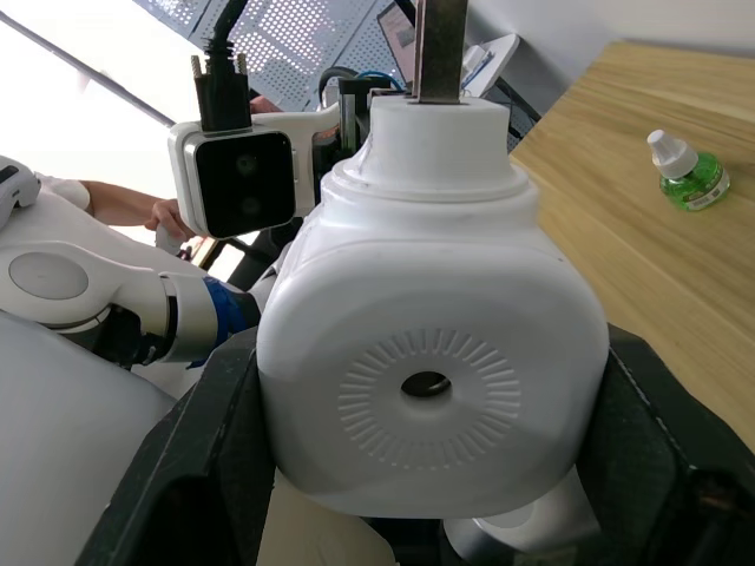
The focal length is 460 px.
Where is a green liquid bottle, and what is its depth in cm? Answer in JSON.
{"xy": [693, 177], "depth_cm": 36.1}
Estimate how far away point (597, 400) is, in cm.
7.8
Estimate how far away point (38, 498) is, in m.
0.19
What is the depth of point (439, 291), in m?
0.07
